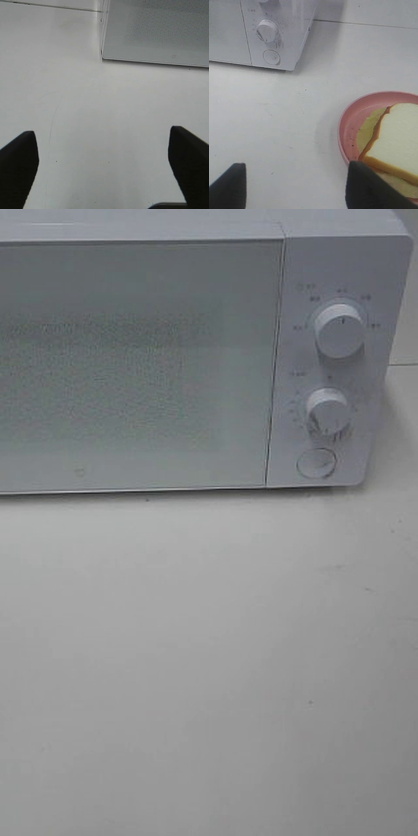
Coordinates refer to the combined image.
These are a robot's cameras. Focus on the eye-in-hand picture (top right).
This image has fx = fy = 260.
How far must the end effector move forward until its tips are level with the sandwich seen at [409, 150], in inches? -> Roughly 8.5 in
Does the sandwich seen at [409, 150] lie left or right of the jaws? -> Right
